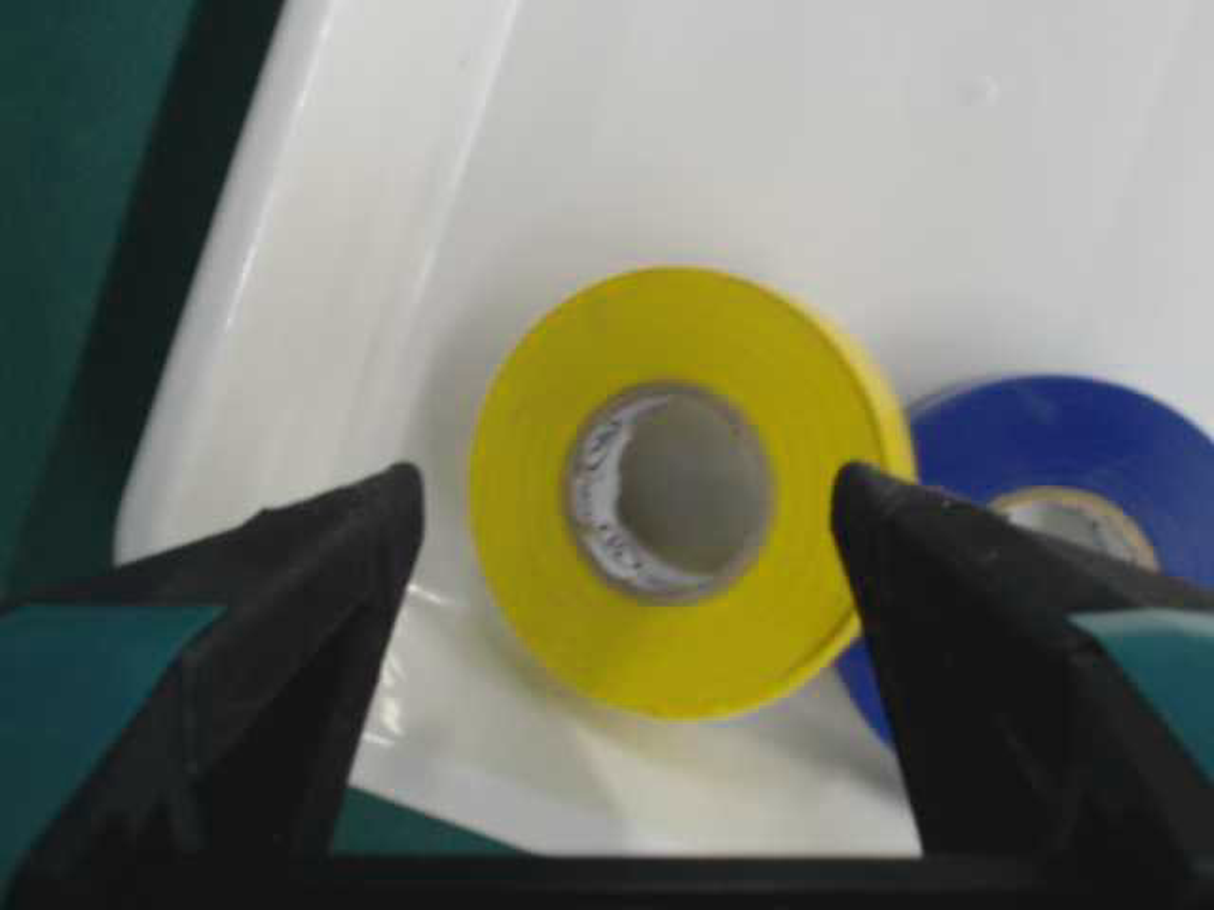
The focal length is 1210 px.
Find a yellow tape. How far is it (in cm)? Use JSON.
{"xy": [664, 626], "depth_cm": 19.6}
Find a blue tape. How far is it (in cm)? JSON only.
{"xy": [1084, 425], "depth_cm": 20.0}
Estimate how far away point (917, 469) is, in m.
0.202
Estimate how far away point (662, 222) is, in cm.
22.4
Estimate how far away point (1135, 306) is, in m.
0.218
